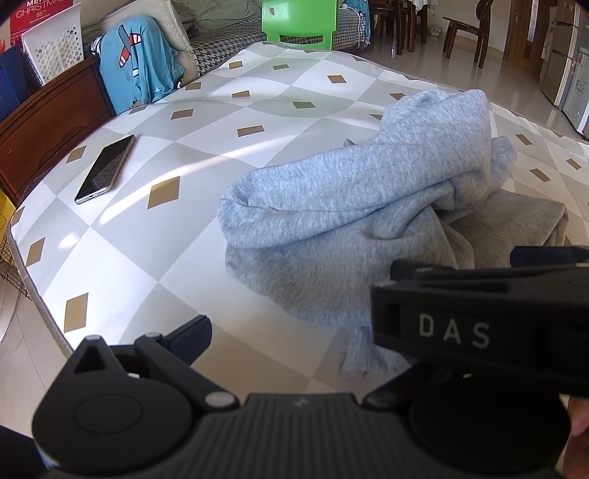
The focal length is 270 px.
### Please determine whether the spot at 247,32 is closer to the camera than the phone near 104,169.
no

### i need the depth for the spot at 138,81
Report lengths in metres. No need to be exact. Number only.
0.53

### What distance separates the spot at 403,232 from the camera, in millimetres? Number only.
152

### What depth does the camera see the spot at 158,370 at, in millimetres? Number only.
71

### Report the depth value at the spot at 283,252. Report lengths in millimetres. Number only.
213

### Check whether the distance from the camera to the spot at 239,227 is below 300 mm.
yes

